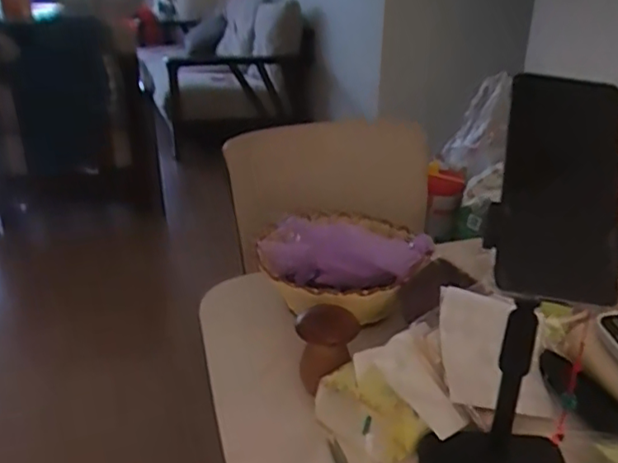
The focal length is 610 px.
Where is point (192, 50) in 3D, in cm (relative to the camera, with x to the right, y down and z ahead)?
(-48.1, -75.1, 255.6)

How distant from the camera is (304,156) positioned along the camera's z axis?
112.8 centimetres

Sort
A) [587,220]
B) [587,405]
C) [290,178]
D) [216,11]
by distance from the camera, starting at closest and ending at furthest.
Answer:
[587,220]
[587,405]
[290,178]
[216,11]

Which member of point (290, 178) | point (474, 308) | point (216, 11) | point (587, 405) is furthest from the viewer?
point (216, 11)

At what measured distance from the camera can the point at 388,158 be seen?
123.3cm

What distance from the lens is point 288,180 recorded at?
3.766 ft

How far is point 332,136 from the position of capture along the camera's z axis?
3.746 ft

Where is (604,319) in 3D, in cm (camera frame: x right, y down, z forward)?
(30.4, 9.1, 61.4)

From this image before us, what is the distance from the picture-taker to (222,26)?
2.169m

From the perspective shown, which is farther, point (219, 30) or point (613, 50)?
point (219, 30)

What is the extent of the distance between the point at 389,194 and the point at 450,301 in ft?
2.389

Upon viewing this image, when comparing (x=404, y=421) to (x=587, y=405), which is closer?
(x=404, y=421)

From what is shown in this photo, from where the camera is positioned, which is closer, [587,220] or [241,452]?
[587,220]

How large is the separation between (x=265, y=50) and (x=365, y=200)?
1.171 m

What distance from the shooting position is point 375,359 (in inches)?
20.99

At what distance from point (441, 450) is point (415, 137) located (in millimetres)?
806

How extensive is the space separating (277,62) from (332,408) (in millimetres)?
1940

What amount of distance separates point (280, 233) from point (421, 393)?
0.293m

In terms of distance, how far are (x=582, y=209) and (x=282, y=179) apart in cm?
79.4

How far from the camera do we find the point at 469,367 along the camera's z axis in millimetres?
558

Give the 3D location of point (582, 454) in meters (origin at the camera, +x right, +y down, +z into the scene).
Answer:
(0.224, 0.183, 0.490)

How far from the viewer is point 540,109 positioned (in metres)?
0.405

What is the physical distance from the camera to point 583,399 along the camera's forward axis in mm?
659
